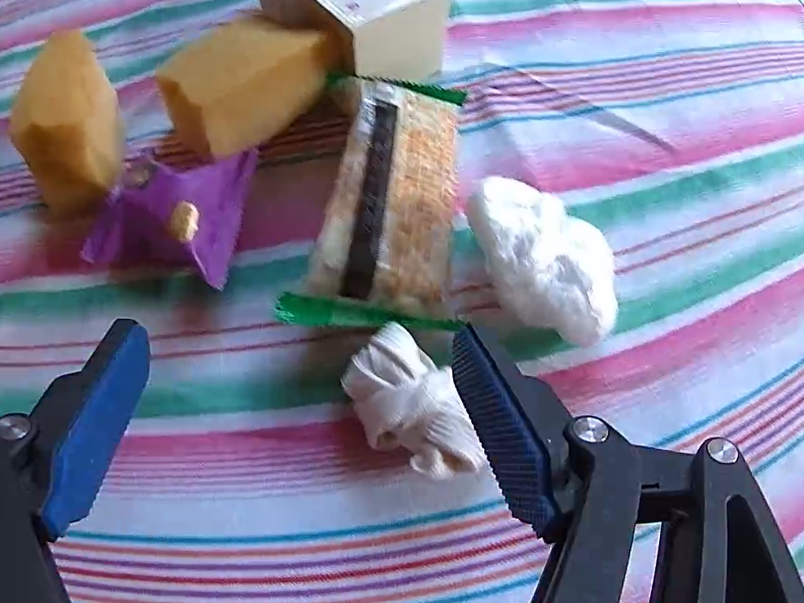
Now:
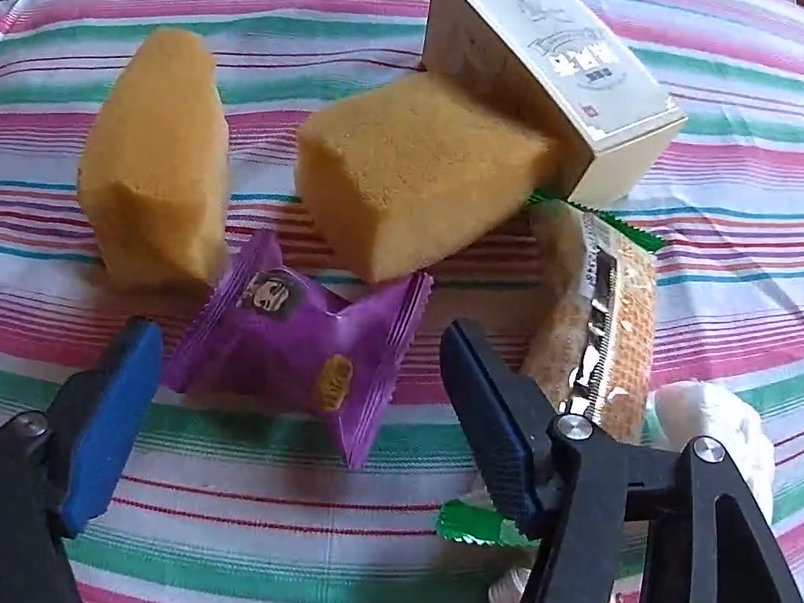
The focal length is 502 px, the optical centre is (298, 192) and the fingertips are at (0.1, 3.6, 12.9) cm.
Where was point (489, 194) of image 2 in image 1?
[283, 83]
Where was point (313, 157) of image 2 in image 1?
[167, 92]
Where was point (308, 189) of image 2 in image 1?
[173, 117]
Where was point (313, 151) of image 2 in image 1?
[166, 88]
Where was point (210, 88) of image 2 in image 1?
[89, 61]
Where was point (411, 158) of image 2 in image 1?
[220, 71]
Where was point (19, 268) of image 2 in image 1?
out of view
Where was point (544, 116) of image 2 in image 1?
[325, 21]
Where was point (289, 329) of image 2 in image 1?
[149, 192]
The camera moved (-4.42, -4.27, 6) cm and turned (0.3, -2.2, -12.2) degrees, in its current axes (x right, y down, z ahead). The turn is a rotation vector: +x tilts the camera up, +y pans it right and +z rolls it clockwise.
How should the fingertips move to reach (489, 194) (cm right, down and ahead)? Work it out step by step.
Same point in image 1: (283, 83)
Lens distortion: small
Corrected for the turn = (283, 83) rotated by (-0.3, 2.2, 12.2) degrees = (325, 87)
Shift in x = 325 - 489 = -164 px
Pixels from centre = 325 - 298 = 27 px
Depth = (focal length * move right - pixels from centre * move ahead) / shift = (502 * (-4.42) - 27 * 6) / (-164) = (-2218.84 - 162) / (-164) = -2380.84 / (-164) = 14.5 cm
Right of the camera ≈ 5.8 cm
Down from the camera ≈ 0.1 cm
Offset = (right, down, depth) - fingertips = (5.8, 0.1, 14.5) - (0.1, 3.6, 12.9) = (5.7, -3.5, 1.6) cm
Between the fingers? no
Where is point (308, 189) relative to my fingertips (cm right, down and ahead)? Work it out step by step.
Same point in image 1: (173, 117)
Lens distortion: small
Corrected for the turn = (173, 117) rotated by (-0.3, 2.2, 12.2) degrees = (211, 98)
Shift in x = 211 - 308 = -97 px
Pixels from centre = 211 - 298 = -87 px
Depth = (focal length * move right - pixels from centre * move ahead) / shift = (502 * (-4.42) - (-87) * 6) / (-97) = (-2218.84 - (-522)) / (-97) = -1696.84 / (-97) = 17.5 cm
Right of the camera = (x - centre x) * depth / focal length = (308 - 298) * 17.5 / 502 = 0.3 cm
Down from the camera = (y - centre y) * depth / focal length = (189 - 192) * 17.5 / 502 = -0.1 cm
Offset = (right, down, depth) - fingertips = (0.3, -0.1, 17.5) - (0.1, 3.6, 12.9) = (0.2, -3.7, 4.6) cm
Between the fingers? no
